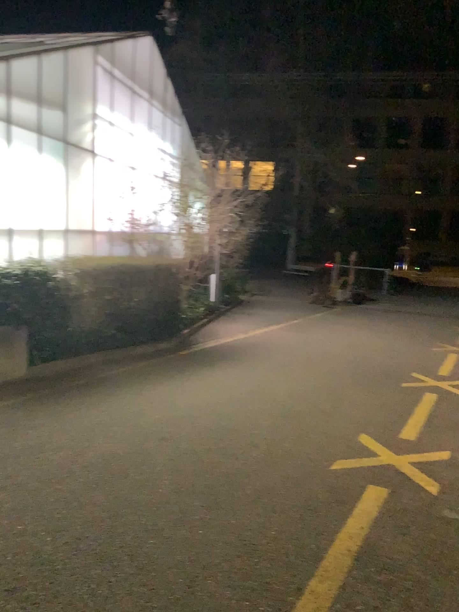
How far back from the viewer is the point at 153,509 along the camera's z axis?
3.33 m

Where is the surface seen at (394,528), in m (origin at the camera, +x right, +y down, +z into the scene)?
(1.05, 1.44, 3.20)

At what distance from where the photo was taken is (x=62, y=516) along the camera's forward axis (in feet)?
10.4

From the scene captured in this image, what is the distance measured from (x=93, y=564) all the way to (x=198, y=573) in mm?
570

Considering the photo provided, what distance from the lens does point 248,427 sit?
4.84m

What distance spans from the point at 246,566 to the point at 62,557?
101cm

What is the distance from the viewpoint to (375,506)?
3.45 m

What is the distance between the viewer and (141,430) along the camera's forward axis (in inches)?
185

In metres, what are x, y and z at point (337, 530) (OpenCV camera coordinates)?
(0.67, 1.43, 3.14)

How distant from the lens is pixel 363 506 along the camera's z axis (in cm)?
344

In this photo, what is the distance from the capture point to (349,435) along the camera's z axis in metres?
4.66

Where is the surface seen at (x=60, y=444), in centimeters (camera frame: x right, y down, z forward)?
(-142, 123, 428)

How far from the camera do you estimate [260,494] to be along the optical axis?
3.57 metres

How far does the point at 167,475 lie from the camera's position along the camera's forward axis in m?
3.83
